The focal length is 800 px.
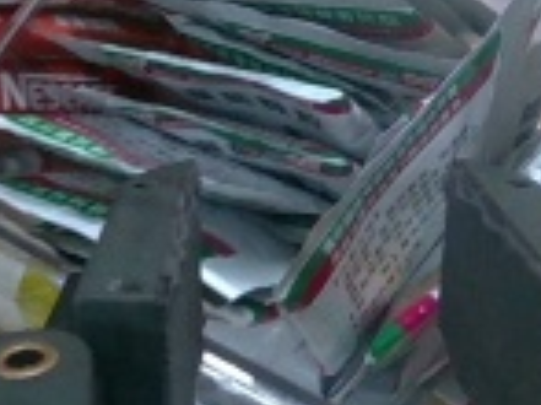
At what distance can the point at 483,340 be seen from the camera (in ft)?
0.30

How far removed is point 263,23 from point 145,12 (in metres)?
0.03

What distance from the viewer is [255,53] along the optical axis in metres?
0.18

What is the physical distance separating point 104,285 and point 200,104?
9.2 centimetres

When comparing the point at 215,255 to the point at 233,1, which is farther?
the point at 233,1

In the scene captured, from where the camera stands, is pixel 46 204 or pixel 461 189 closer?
pixel 461 189

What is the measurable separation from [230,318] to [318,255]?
21 millimetres

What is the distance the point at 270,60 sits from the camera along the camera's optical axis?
0.17m

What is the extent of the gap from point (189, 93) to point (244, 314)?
0.170 ft

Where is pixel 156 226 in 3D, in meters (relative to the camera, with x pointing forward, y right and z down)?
(0.087, -0.012, 0.003)

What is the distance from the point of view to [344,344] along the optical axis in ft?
0.43

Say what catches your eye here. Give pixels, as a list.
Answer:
- green-and-white sachets (344, 163)

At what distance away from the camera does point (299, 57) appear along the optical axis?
0.17 meters

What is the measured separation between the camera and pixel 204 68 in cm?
15.6

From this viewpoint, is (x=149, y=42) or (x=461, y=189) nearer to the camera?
(x=461, y=189)

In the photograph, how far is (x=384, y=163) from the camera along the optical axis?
5.13 inches

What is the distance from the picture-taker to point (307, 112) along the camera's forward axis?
0.481ft

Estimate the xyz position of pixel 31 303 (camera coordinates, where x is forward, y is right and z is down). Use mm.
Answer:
(271, -81, 34)
